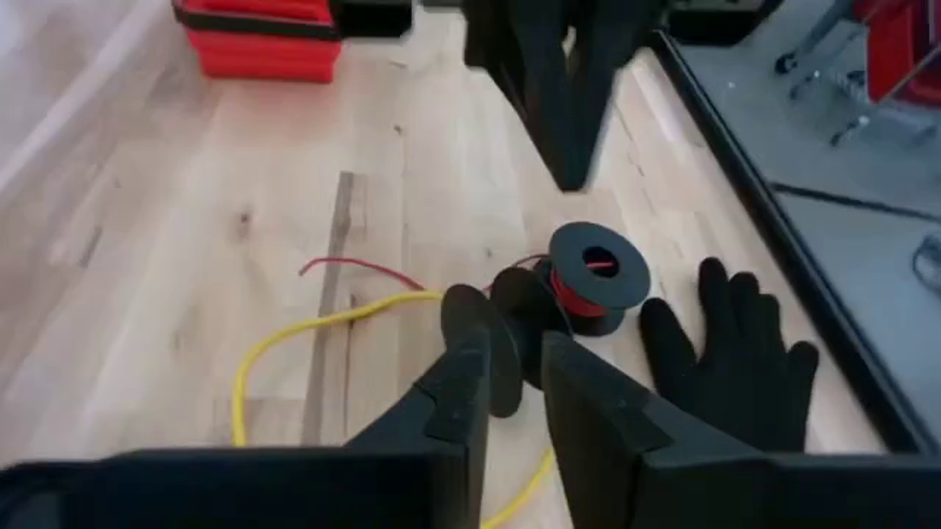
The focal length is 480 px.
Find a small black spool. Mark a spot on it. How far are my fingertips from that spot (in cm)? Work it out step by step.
Where the fingertips would meet: at (519, 349), depth ≈ 10.9 cm
Small black spool: at (612, 287), depth ≈ 28.4 cm
Ahead = object depth − fingertip depth = 28.4 − 10.9 = 17.5 cm
Right of the fingertips ≈ 7.2 cm
Down from the fingertips ≈ -0.7 cm
Straight-line distance = √(ahead² + right² + down²) = √(17.5² + 7.2² + (-0.7)²) = 18.9 cm
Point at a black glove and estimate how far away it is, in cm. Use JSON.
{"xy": [743, 388], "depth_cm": 28.5}
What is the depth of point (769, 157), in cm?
217.3
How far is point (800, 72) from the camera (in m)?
2.84
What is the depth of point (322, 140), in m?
0.34
